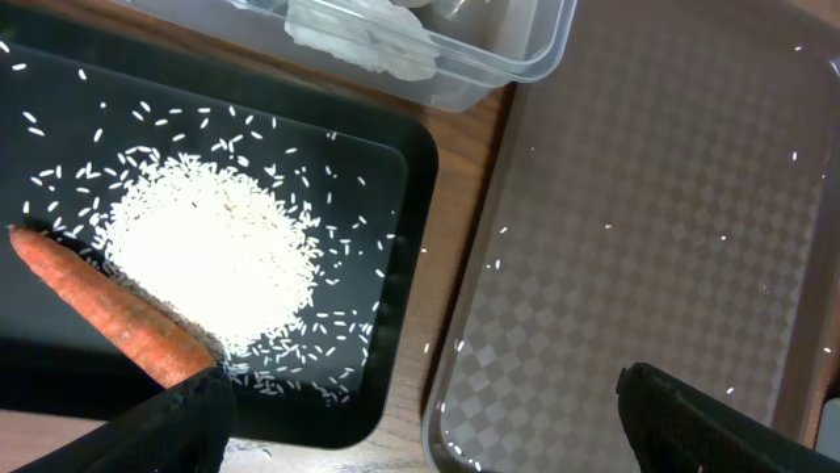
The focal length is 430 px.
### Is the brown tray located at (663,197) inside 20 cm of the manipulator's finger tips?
Nope.

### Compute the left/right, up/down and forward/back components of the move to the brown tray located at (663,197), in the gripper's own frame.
18.0 cm right, 4.1 cm down and 22.9 cm forward.

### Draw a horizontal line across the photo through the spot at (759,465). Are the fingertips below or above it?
Above.

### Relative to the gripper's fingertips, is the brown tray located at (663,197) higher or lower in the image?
Higher.

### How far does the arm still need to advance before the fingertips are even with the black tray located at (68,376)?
10.4 cm.

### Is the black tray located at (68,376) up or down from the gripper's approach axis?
Down.

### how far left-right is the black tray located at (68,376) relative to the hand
19.6 cm left.

